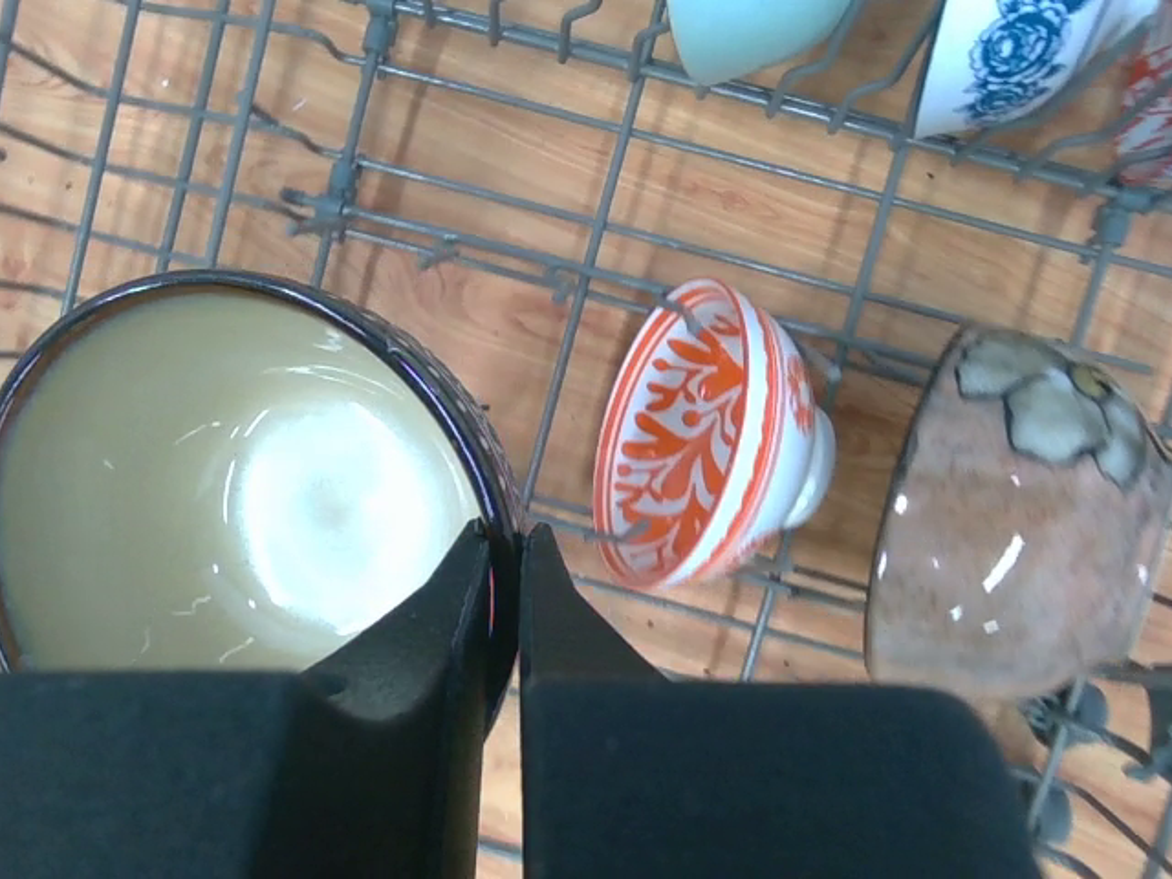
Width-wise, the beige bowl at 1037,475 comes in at 7.5 centimetres.
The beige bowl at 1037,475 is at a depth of 21.4 centimetres.
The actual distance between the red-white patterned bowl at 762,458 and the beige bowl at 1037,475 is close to 7.3 centimetres.
